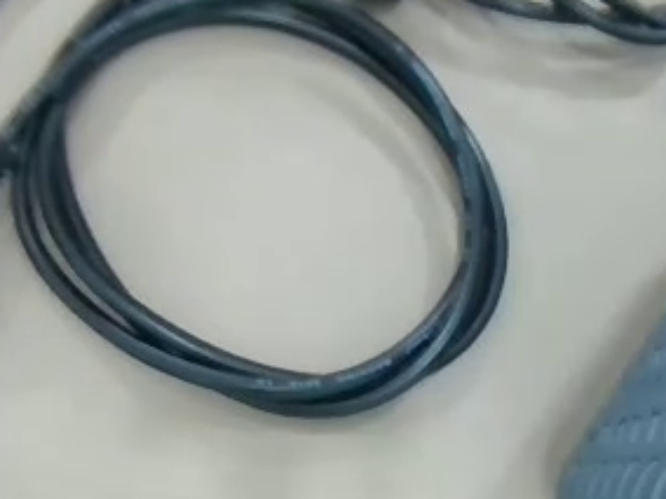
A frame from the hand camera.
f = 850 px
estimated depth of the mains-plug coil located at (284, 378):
25.3 cm
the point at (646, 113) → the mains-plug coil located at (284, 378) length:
16.5 cm
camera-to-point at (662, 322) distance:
28.0 cm
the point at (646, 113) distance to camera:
30.2 cm
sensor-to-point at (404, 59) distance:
27.9 cm
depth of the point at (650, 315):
28.1 cm
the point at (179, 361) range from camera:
25.2 cm
